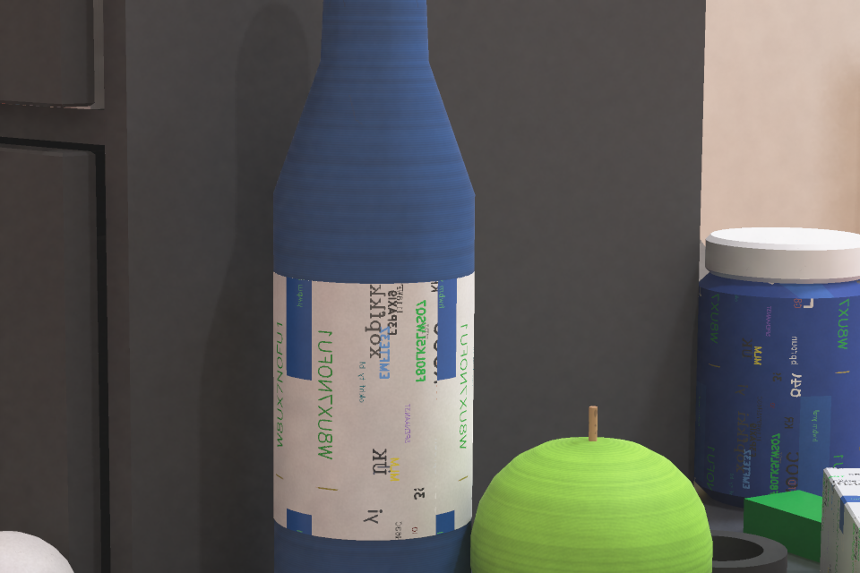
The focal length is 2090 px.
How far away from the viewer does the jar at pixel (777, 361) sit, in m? The depth at the jar at pixel (777, 361) is 0.795 metres.
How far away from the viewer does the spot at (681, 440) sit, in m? The depth at the spot at (681, 440) is 0.820 metres.
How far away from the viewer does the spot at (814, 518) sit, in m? The depth at the spot at (814, 518) is 0.739 metres.
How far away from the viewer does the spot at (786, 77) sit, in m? The depth at the spot at (786, 77) is 3.672 metres.
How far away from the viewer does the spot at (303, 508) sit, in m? The depth at the spot at (303, 508) is 0.612 metres.
